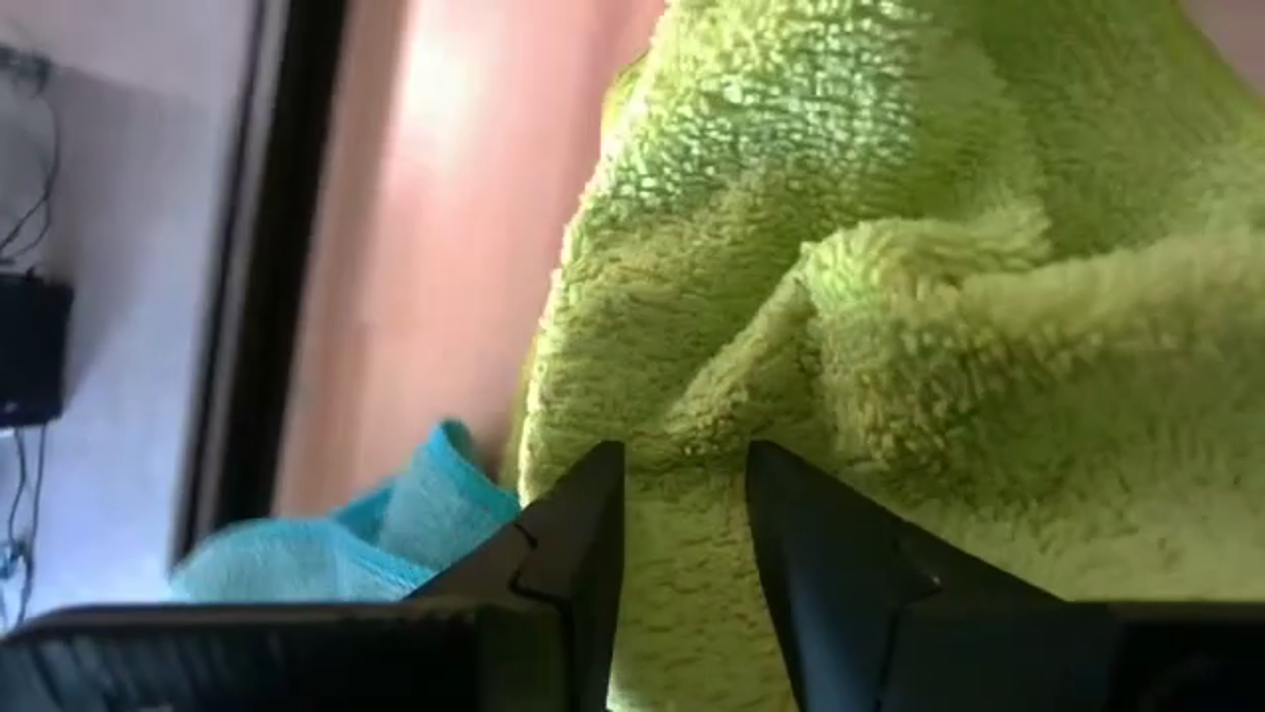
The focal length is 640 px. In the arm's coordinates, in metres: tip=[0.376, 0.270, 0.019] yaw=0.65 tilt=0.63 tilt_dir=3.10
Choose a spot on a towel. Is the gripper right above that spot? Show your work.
Towel: pixel (912, 273)
Going straight down, the gripper lands at: (696, 473)
Offset right in the picture ~ 0.035 m
Offset up in the picture ~ 0.031 m
Picture right, in the arm's axes = (cos(yaw), sin(yaw)) = (cos(0.65), sin(0.65)) = (0.796, 0.605)
Picture up, in the arm's axes = (-sin(yaw), cos(yaw)) = (-0.605, 0.796)
Move = offset right * picture right + offset up * picture up = 0.035 * (0.796, 0.605) + 0.031 * (-0.605, 0.796) = (0.009, 0.046) m
Goal = tip + move = (0.376, 0.270) + (0.009, 0.046) = (0.385, 0.316) m
Distance to move = sqrt(0.009**2 + 0.046**2) = 0.047 m
Lined up (within 0.02 m)? 0.047 >= 0.02, so no
